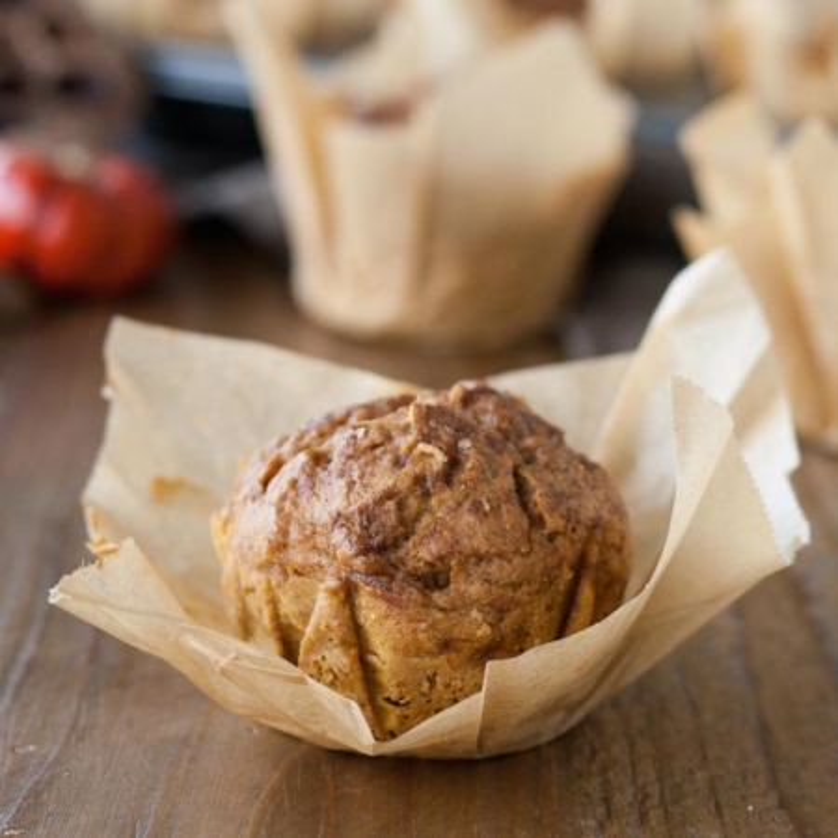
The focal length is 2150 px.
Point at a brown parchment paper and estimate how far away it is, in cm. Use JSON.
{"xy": [609, 410], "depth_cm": 40.0}
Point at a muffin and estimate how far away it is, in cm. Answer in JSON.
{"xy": [418, 546], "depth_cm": 33.6}
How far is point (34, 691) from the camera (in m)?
0.378
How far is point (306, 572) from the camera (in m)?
0.340
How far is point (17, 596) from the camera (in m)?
0.417
